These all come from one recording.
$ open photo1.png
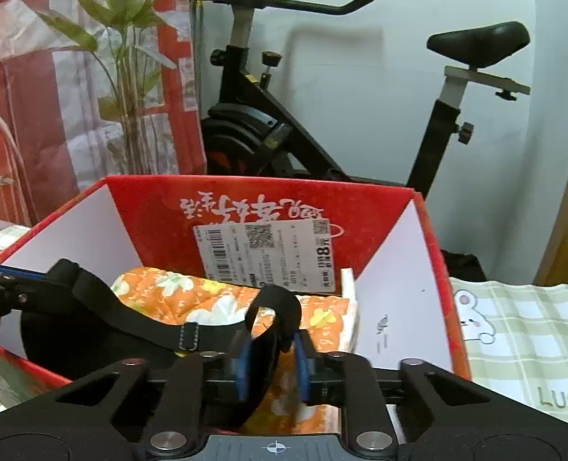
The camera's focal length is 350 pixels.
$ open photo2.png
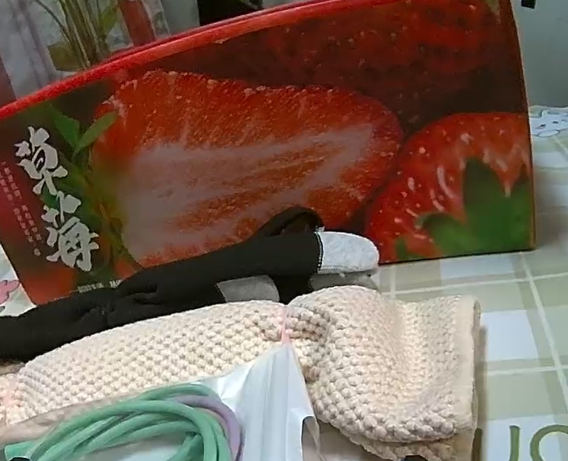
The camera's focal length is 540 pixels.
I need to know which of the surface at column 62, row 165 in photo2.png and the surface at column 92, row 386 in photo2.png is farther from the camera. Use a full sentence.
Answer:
Ranking the surface at column 62, row 165 in photo2.png and the surface at column 92, row 386 in photo2.png by depth, the farther comes out as the surface at column 62, row 165 in photo2.png.
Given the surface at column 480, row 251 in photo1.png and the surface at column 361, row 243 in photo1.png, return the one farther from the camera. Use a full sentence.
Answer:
Of the surface at column 480, row 251 in photo1.png and the surface at column 361, row 243 in photo1.png, the one with the larger depth is the surface at column 480, row 251 in photo1.png.
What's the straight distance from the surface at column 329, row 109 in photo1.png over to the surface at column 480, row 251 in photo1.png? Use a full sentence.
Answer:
The distance separating the surface at column 329, row 109 in photo1.png and the surface at column 480, row 251 in photo1.png is roughly 70.9 cm.
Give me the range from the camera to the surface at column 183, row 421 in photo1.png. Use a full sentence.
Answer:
The surface at column 183, row 421 in photo1.png sits 5.9 cm from the camera.
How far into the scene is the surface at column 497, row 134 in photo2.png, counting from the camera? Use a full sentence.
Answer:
Measured from the camera, the surface at column 497, row 134 in photo2.png is 23.0 cm away.
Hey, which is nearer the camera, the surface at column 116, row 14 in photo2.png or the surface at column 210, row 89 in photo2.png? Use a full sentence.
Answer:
Between the surface at column 116, row 14 in photo2.png and the surface at column 210, row 89 in photo2.png, the lens is nearest to the surface at column 210, row 89 in photo2.png.
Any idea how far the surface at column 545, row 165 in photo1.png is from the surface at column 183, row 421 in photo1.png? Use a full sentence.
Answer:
The real-world distance between the surface at column 545, row 165 in photo1.png and the surface at column 183, row 421 in photo1.png is approximately 90.8 cm.
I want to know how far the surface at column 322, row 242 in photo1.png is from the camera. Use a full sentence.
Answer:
The surface at column 322, row 242 in photo1.png sits 31.1 cm from the camera.
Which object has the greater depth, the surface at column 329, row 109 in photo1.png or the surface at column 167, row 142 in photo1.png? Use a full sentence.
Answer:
As for the surface at column 329, row 109 in photo1.png and the surface at column 167, row 142 in photo1.png, the farther away is the surface at column 329, row 109 in photo1.png.
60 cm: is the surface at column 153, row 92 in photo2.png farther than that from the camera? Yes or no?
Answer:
no
